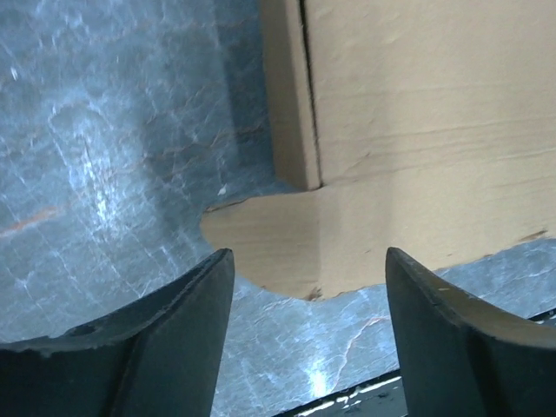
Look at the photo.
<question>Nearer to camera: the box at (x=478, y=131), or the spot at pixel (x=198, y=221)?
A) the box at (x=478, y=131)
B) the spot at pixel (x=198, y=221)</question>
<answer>A)</answer>
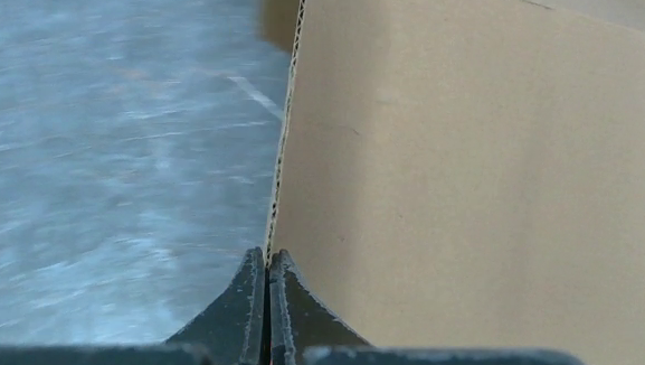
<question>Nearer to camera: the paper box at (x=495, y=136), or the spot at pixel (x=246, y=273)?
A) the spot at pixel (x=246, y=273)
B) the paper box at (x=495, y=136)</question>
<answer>A)</answer>
